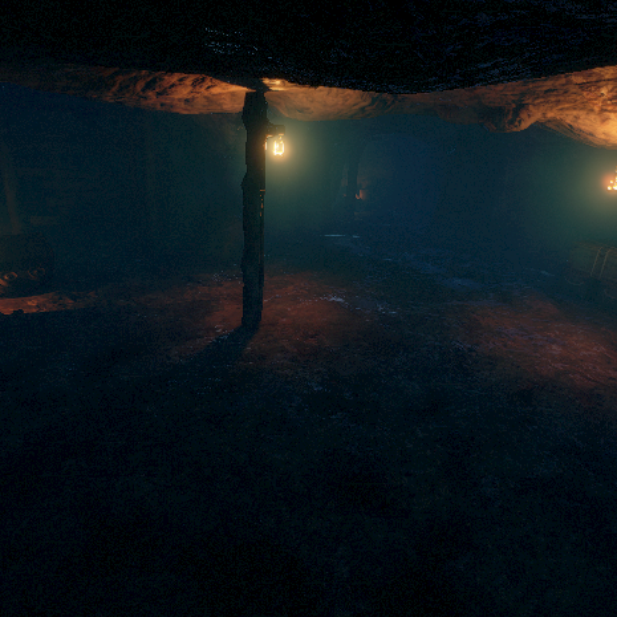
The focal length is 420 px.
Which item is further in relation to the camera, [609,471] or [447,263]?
[447,263]

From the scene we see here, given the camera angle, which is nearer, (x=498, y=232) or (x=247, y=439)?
(x=247, y=439)

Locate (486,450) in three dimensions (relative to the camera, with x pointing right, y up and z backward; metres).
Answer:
(2.64, -2.10, -6.14)

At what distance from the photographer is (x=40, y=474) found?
545cm

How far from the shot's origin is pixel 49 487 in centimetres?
520

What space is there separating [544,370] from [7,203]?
14.2 metres

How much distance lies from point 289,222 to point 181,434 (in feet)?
40.8

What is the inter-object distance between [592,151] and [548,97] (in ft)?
27.9

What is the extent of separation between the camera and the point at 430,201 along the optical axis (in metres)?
24.0

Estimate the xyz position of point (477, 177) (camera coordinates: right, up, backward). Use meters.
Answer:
(6.89, 5.34, -16.80)

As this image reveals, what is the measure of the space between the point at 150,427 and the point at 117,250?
31.5ft

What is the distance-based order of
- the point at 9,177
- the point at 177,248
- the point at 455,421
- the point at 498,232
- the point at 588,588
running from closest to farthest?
1. the point at 588,588
2. the point at 455,421
3. the point at 9,177
4. the point at 177,248
5. the point at 498,232

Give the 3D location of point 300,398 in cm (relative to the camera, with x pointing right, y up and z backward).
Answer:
(-11, -148, -701)

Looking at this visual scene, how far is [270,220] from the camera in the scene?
1682 centimetres

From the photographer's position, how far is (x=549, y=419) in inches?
271

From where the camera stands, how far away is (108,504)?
4.96m

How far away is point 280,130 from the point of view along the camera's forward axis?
9279mm

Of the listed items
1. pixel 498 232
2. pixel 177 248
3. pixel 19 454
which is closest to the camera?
pixel 19 454

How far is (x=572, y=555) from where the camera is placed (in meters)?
4.61

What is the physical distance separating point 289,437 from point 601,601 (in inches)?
156

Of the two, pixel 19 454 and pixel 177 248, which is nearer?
pixel 19 454

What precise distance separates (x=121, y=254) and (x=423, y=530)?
40.3 ft

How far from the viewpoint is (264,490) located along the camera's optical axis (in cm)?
528
